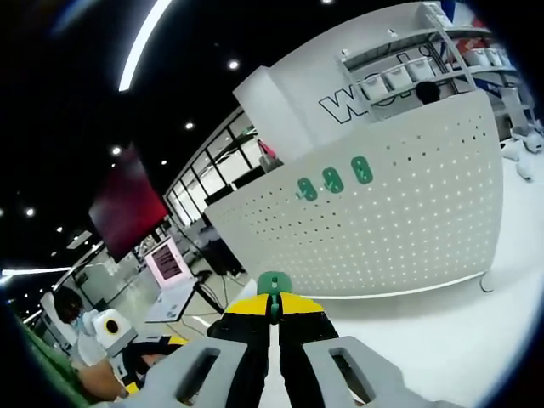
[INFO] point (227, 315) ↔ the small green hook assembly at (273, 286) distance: 0.05 m
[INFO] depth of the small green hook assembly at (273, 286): 0.12 m
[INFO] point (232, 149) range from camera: 3.99 m
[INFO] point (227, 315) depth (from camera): 0.07 m
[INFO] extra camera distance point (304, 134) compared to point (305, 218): 2.03 m
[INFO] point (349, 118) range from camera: 2.15 m
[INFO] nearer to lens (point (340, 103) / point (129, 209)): point (129, 209)
